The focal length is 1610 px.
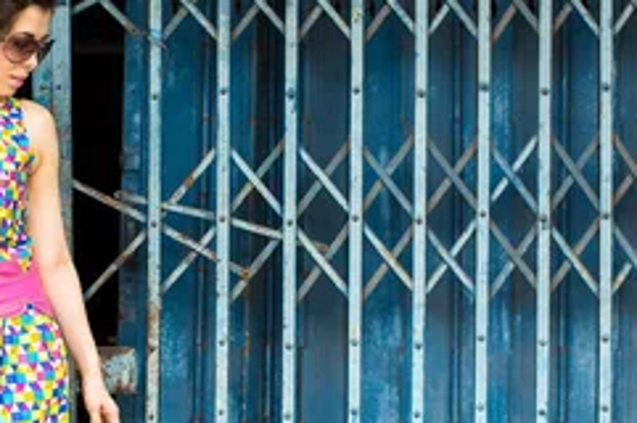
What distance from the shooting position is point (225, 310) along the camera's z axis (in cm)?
418

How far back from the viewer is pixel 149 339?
4201 mm

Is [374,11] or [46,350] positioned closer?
[46,350]

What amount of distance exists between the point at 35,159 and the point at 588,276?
147cm

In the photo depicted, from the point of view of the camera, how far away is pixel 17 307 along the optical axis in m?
3.63

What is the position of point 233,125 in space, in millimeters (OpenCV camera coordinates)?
(-225, -228, 4290)

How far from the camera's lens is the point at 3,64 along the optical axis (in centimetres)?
355

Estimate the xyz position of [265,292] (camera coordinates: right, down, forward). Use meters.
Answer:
(-0.14, 0.22, 4.31)

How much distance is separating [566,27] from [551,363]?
893 millimetres

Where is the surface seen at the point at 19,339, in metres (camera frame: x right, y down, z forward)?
(-0.68, 0.29, 3.62)

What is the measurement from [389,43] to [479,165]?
0.41m

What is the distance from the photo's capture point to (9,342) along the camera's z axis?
3607 mm

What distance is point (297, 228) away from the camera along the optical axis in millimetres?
4200

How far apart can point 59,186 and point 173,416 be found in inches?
27.4

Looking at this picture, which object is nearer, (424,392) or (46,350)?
(46,350)

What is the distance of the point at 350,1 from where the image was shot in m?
4.28

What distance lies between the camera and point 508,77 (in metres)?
4.35

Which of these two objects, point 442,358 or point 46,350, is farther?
point 442,358

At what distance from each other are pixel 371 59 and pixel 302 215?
0.45 m

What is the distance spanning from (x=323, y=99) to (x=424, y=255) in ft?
1.64

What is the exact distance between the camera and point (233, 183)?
168 inches
